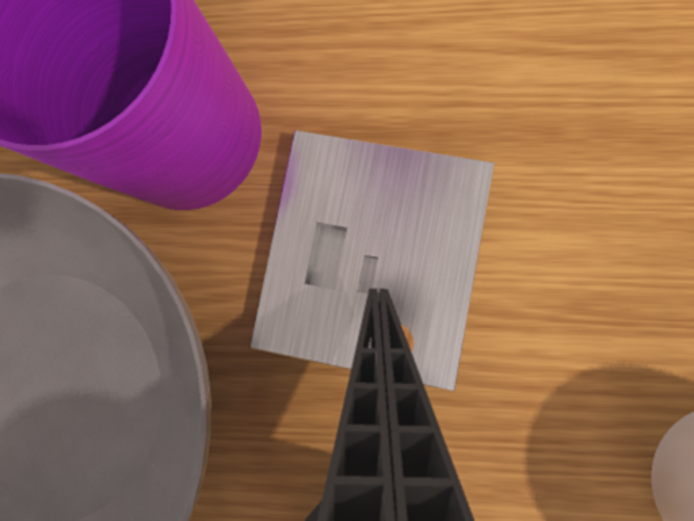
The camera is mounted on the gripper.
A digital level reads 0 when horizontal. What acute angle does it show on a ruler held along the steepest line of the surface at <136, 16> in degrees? 89°
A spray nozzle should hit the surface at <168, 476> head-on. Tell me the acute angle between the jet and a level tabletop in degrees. 52°
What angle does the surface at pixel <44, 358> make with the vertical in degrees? 90°
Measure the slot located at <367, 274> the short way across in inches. 0.2 inches
